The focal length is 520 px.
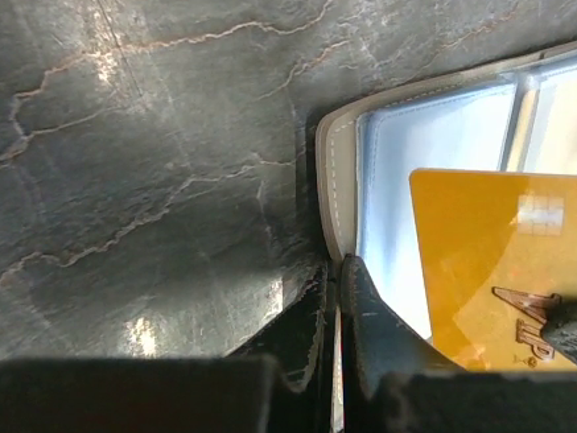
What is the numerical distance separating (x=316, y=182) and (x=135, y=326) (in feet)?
0.18

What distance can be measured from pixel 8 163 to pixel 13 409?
6.9cm

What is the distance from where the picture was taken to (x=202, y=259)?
0.13 metres

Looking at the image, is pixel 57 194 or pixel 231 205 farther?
pixel 231 205

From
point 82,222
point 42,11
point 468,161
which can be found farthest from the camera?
point 468,161

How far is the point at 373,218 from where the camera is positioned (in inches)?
5.81

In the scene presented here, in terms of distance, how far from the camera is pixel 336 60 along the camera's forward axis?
12.3cm

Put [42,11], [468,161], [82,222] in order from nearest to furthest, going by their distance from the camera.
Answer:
1. [42,11]
2. [82,222]
3. [468,161]

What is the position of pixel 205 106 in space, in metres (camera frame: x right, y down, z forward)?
(-0.017, -0.023, 0.109)

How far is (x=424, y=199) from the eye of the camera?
0.393 feet

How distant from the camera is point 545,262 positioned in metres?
0.11

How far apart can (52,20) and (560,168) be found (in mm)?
193

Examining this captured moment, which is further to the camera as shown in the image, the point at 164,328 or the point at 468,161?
the point at 468,161

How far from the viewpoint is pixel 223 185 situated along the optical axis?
0.12m

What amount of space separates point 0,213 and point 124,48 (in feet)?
0.12

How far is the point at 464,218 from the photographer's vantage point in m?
0.12

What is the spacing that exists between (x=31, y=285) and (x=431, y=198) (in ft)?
0.28

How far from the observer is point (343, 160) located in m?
0.13

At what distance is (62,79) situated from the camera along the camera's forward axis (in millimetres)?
91

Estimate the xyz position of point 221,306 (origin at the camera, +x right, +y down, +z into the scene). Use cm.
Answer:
(-1.7, 2.3, 13.8)

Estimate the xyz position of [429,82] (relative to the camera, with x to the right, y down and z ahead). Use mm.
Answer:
(41, -39, 146)

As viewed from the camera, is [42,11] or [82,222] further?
[82,222]

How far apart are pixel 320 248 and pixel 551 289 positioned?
64mm
